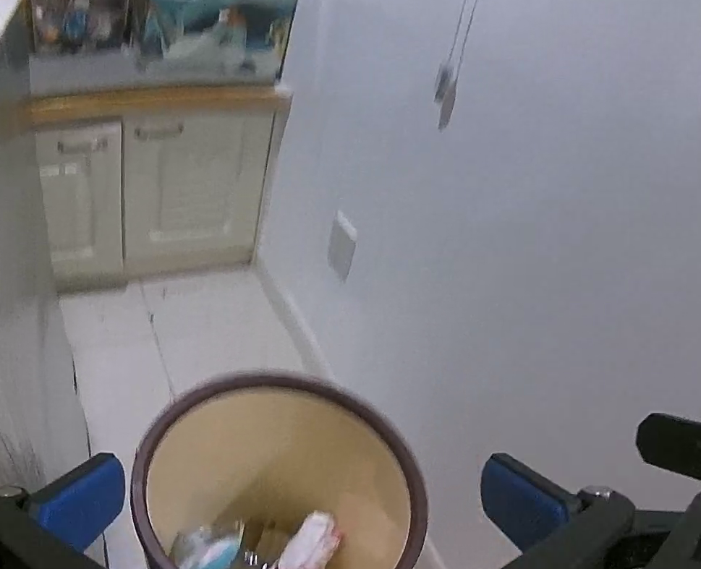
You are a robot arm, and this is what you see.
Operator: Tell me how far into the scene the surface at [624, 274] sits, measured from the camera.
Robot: about 52.4cm
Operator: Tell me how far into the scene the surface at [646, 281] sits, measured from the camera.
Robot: about 50.1cm
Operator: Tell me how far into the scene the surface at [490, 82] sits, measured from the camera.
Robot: about 65.9cm
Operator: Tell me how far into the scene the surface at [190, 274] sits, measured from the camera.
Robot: about 137.7cm
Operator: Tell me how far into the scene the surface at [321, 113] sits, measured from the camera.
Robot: about 106.0cm
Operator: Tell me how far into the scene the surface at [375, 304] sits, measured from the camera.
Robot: about 96.6cm
